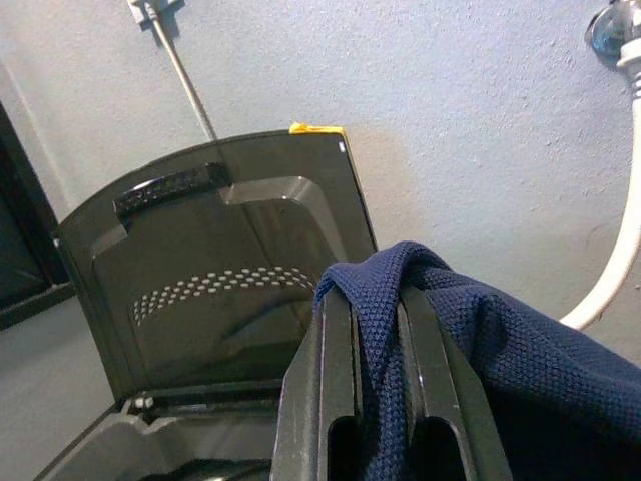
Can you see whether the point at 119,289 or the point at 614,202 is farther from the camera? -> the point at 119,289
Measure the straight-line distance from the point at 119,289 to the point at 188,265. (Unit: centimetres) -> 12.4 centimetres
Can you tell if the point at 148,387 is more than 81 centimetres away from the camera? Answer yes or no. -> no
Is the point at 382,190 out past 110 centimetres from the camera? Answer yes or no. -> no
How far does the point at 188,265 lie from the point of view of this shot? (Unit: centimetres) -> 48.1 centimetres
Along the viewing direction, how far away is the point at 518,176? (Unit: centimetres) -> 47.7 centimetres
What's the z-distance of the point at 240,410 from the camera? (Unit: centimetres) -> 50.4 centimetres
